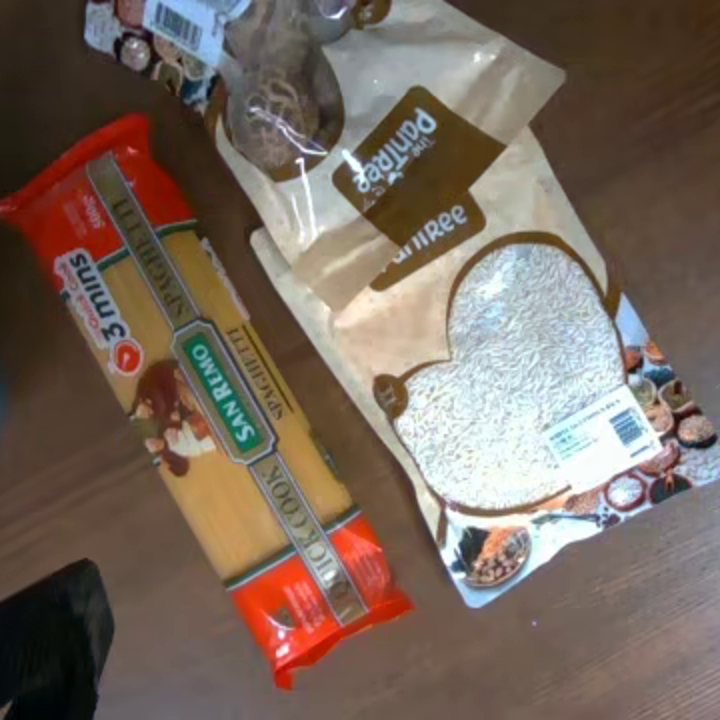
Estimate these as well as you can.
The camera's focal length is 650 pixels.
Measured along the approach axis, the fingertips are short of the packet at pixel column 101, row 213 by 0.270 m.
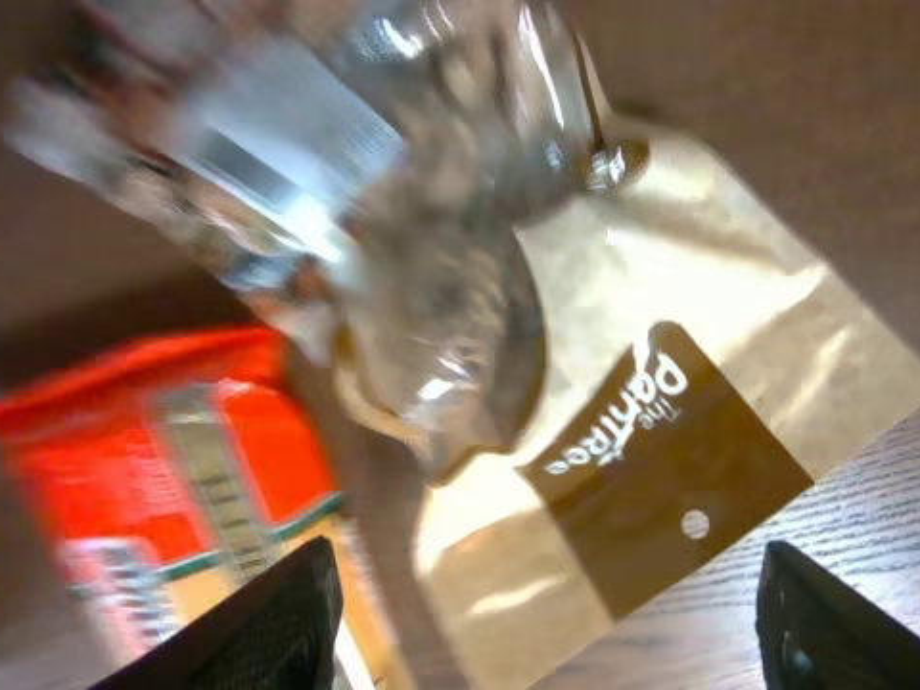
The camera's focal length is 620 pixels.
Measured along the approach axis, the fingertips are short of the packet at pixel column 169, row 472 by 0.077 m.
